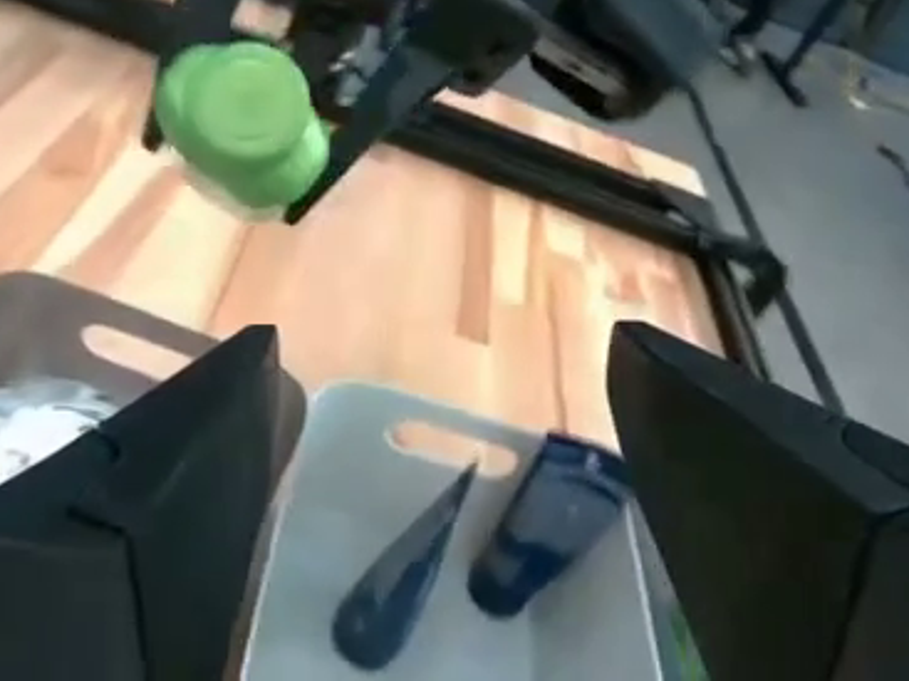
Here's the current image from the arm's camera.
**Horizontally, is the gripper to the left or right of the grey tray near [43, 323] in the frame?**
right

**From the camera's view, does the pale tray near [427, 439] sit to the right or to the left of the grey tray near [43, 323]?**
right

**Which vertical image direction gets the gripper lined up with the pale tray near [427, 439]?**
down

**Should the pale tray near [427, 439] go down or up in the frame in order to reach the grey tray near [43, 323]?**
up

